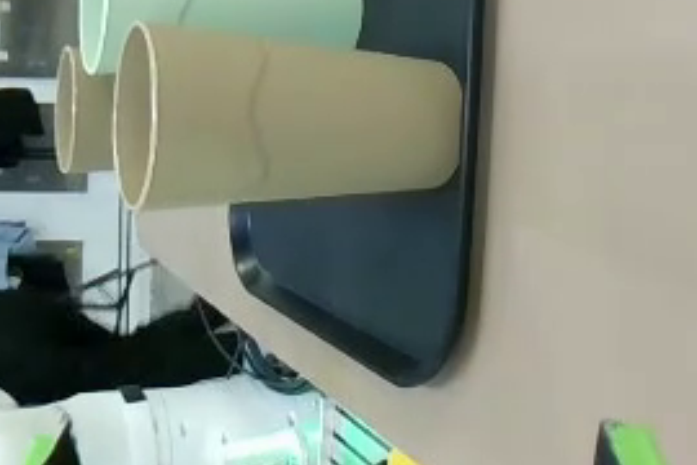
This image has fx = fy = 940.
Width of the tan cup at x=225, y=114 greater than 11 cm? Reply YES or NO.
NO
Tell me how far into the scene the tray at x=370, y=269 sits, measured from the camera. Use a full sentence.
In camera coordinates, the tray at x=370, y=269 has a depth of 54.4 cm.
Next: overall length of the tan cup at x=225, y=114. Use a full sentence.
At full length, the tan cup at x=225, y=114 measures close to 16.9 cm.
